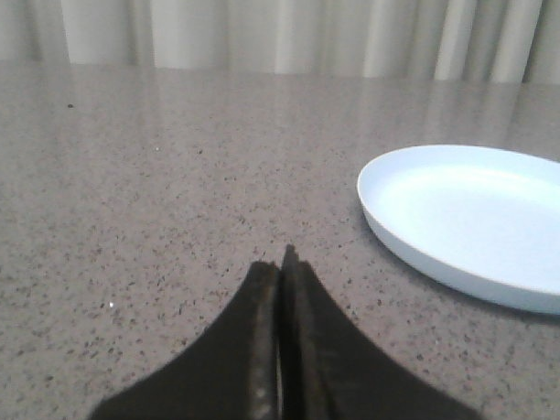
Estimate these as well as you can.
Question: distance camera the plate at (479, 222)
Measure in inches.
Answer: 11.8 in

Question: how far between the point at (145, 177) and the point at (453, 67)
Measure in inches.
Answer: 20.5 in

Question: Which is closest to the camera between the point at (126, 393) and the point at (300, 277)?
Answer: the point at (126, 393)

